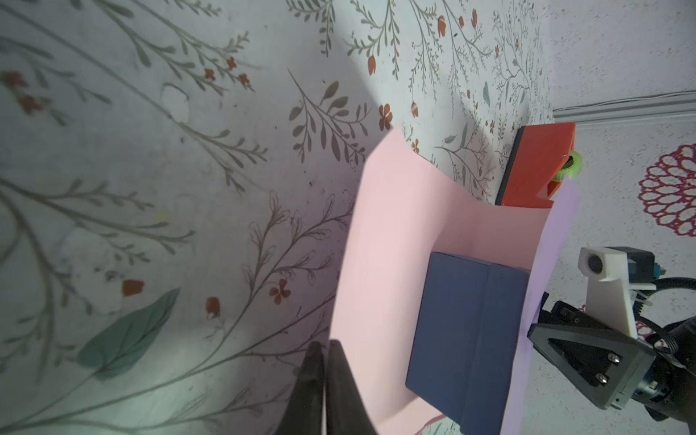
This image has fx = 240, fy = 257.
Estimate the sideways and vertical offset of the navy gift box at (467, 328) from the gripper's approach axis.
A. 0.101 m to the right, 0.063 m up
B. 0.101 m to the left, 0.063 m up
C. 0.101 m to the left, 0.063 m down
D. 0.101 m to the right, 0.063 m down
D. 0.101 m to the right, 0.063 m down

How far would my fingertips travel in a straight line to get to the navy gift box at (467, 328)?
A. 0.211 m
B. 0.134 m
B. 0.134 m

